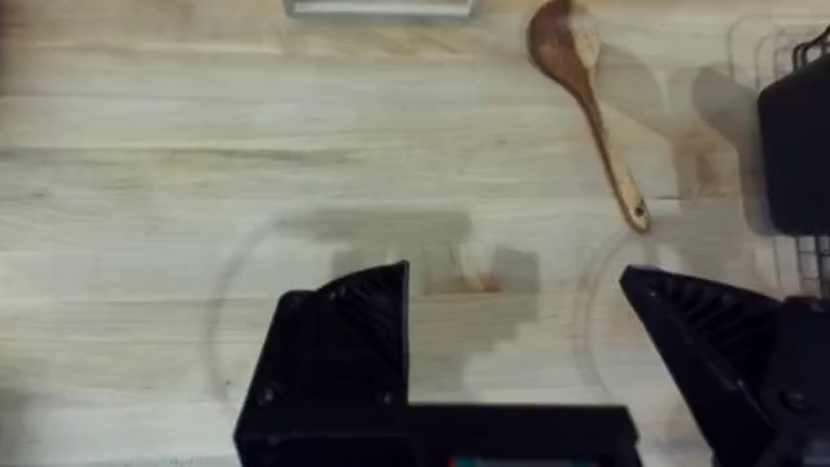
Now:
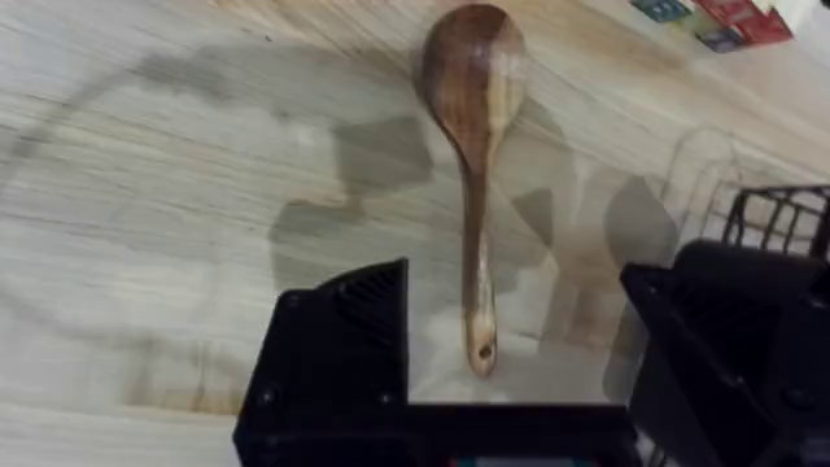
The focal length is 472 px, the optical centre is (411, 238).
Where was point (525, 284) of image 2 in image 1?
[651, 162]
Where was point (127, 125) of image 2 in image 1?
[386, 132]
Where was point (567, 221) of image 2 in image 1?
[664, 111]
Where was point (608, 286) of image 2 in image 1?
[718, 149]
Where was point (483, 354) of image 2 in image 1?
[637, 214]
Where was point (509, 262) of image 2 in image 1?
[633, 150]
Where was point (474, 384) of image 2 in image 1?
[640, 242]
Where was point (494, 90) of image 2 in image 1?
[579, 44]
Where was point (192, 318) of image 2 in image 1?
[446, 232]
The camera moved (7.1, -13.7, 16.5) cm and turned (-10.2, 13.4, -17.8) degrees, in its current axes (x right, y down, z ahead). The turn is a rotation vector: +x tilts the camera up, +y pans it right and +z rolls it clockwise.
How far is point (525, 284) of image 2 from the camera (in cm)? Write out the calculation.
In image 1: (651, 162)
Lens distortion: small
Corrected for the turn = (651, 162) rotated by (10.2, -13.4, 17.8) degrees = (554, 142)
Disparity in y = 142 - 284 = -142 px
Pixels from centre = 142 - 238 = -96 px
Depth = (focal length × move down - pixels from centre × move ahead) / disparity = (472 × (-13.7) - (-96) × 16.5) / (-142) = (-6466.4 - (-1584)) / (-142) = -4882.4 / (-142) = 34.4 cm
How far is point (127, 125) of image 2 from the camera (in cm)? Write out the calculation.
In image 1: (386, 132)
Lens distortion: small
Corrected for the turn = (386, 132) rotated by (10.2, -13.4, 17.8) degrees = (320, 14)
Disparity in x = 320 - 127 = 193 px
Pixels from centre = 320 - 411 = -91 px
Depth = (focal length × move right - pixels from centre × move ahead) / disparity = (472 × 7.1 - (-91) × 16.5) / 193 = (3351.2 - (-1501.5)) / 193 = 4852.7 / 193 = 25.1 cm
